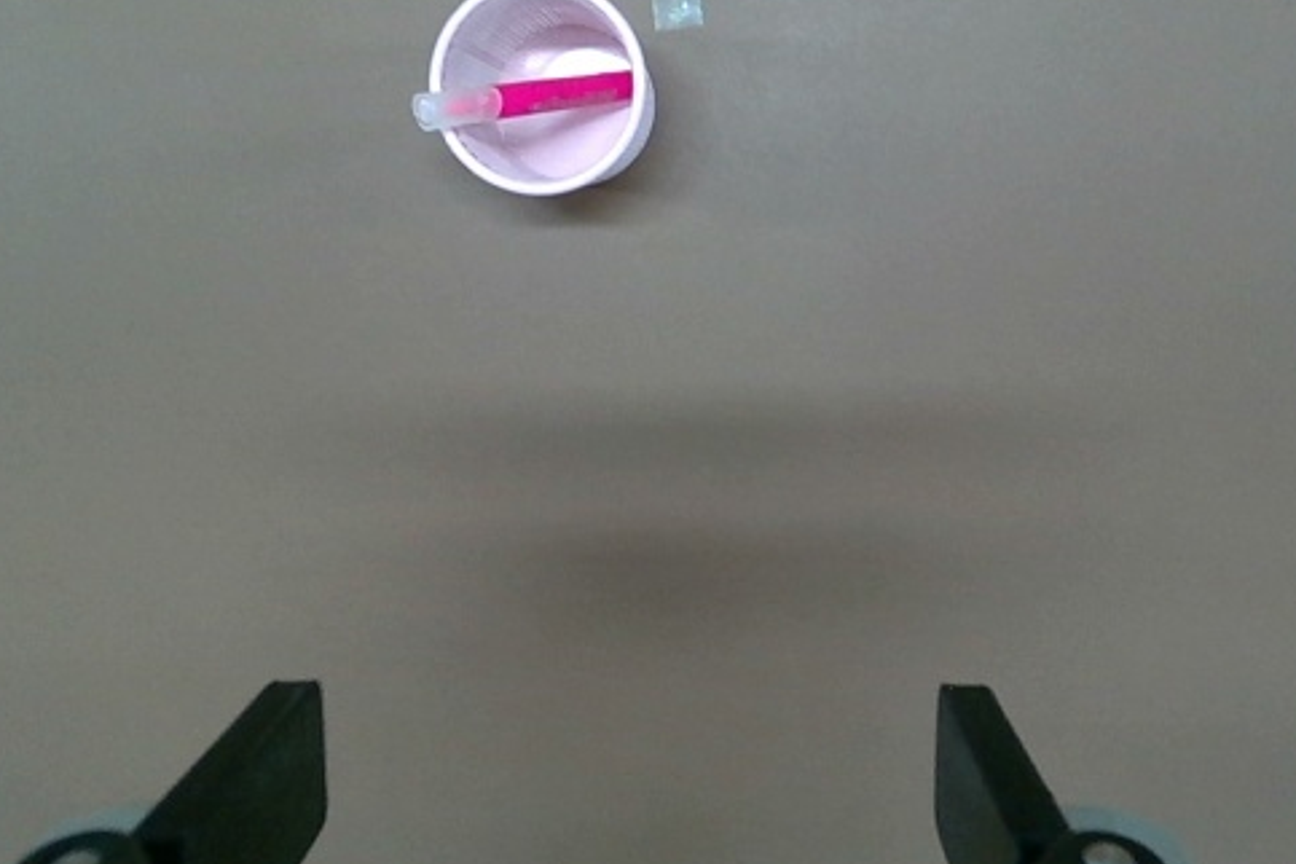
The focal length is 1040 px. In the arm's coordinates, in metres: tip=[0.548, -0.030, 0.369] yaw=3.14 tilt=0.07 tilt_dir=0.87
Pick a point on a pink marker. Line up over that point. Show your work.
Pink marker: pixel (462, 108)
Spot straight below the gripper: (712, 335)
Gap right in the image ≈ -0.103 m
Gap up in the image ≈ 0.112 m
Image right, in the arm's axes = (cos(yaw), sin(yaw)) = (cos(3.14), sin(3.14)) = (-1.000, 0.002)
Image up, in the arm's axes = (-sin(yaw), cos(yaw)) = (-0.002, -1.000)
Move = gap right * image right + gap up * image up = -0.103 * (-1.000, 0.002) + 0.112 * (-0.002, -1.000) = (0.103, -0.112) m
Target = tip + move = (0.548, -0.030) + (0.103, -0.112) = (0.651, -0.142) m
Distance to move = sqrt(0.103^2 + (-0.112)^2) = 0.152 m
Lined up before the move (within 0.02 m)? 0.152 >= 0.02, so no
